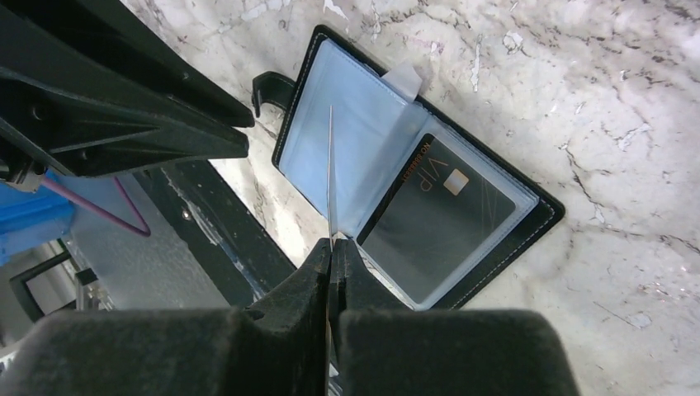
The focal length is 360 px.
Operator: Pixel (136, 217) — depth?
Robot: ~44.8 centimeters
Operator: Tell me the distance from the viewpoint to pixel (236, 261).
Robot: ~33.9 centimeters
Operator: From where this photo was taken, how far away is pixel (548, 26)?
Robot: ~13.8 centimeters
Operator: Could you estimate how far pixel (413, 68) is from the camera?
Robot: ~16.8 centimeters
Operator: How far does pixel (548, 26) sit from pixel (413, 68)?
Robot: ~5.7 centimeters
